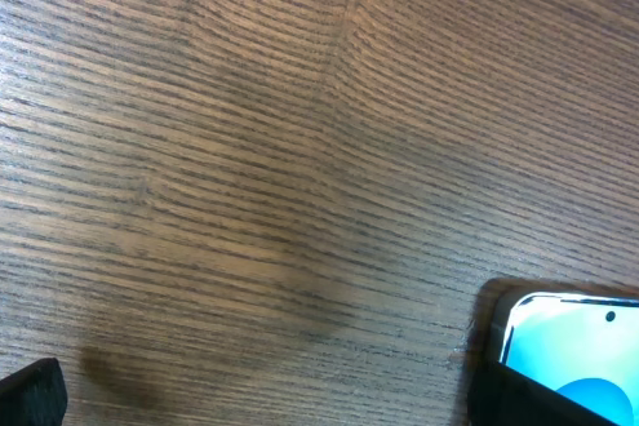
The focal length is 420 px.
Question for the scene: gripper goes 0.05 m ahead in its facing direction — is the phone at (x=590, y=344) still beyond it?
no
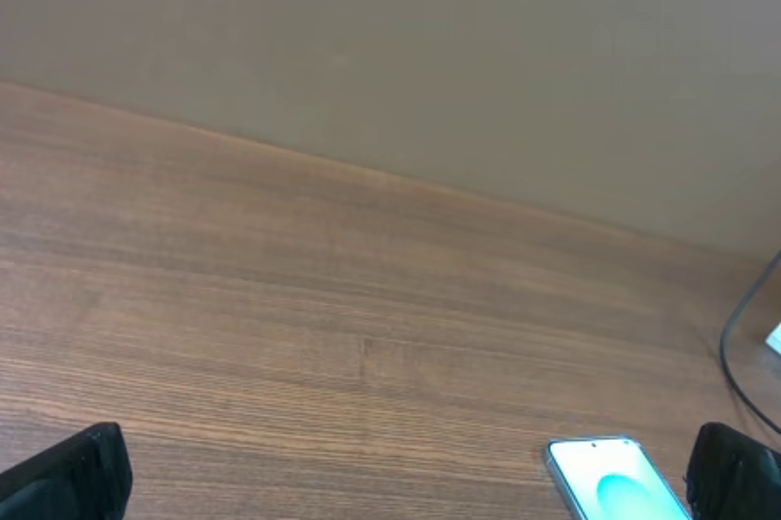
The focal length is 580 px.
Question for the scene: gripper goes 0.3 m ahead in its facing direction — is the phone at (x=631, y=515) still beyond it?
no
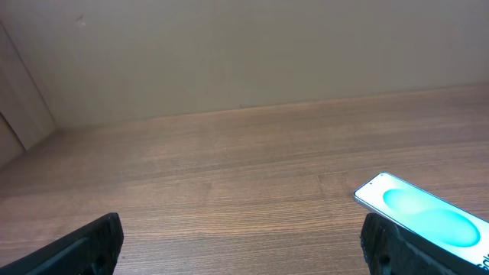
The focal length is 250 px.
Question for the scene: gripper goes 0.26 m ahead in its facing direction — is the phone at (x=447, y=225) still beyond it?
no
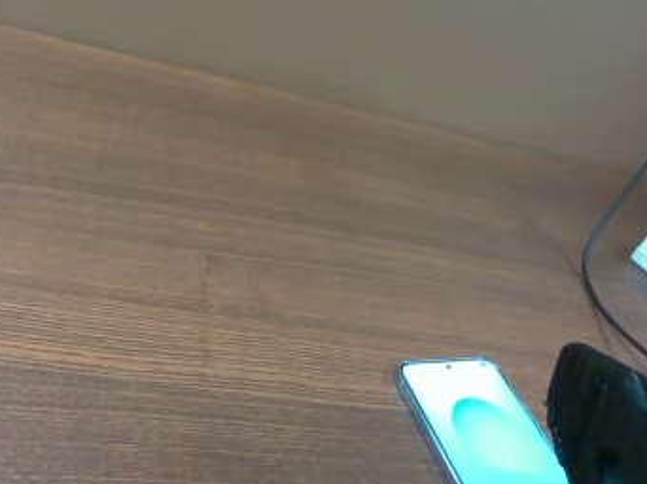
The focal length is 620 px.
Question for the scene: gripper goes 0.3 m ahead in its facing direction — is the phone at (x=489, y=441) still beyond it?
no
